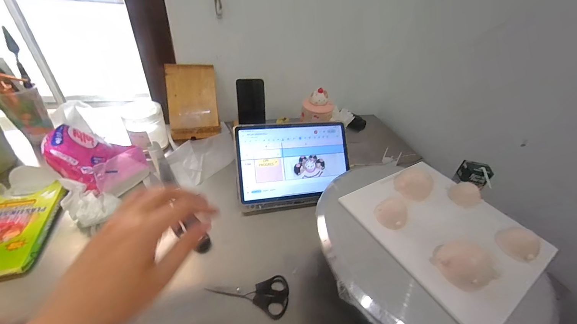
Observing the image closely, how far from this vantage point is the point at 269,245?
45.3cm

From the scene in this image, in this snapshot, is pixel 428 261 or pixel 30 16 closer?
pixel 428 261

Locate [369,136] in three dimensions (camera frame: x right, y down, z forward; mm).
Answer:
(268, -85, 799)

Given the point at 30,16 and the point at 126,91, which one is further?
the point at 126,91

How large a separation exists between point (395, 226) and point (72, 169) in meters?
0.606

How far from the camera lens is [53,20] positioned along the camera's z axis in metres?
1.558

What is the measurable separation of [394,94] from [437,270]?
1.838 ft

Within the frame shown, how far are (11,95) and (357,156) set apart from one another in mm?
874

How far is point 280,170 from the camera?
0.520 meters

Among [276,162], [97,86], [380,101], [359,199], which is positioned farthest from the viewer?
[97,86]

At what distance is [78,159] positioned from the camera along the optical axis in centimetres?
49.9

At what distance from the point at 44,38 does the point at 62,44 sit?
0.280ft

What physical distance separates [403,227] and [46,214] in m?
0.595

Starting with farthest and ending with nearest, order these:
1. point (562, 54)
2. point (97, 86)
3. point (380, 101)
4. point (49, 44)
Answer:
point (97, 86)
point (49, 44)
point (380, 101)
point (562, 54)

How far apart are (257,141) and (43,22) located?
6.522ft

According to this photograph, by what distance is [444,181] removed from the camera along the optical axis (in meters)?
0.418

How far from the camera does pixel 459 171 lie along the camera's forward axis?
503 millimetres

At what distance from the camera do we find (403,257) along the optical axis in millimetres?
301

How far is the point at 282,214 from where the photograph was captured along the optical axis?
0.499 metres

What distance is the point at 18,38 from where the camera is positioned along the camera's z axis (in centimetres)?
149.0

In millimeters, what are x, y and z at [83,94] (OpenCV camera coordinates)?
(-1599, -529, 1889)

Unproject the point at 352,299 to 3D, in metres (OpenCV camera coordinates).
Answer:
(0.072, 0.155, 0.272)

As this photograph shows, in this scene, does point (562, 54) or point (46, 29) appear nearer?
point (562, 54)
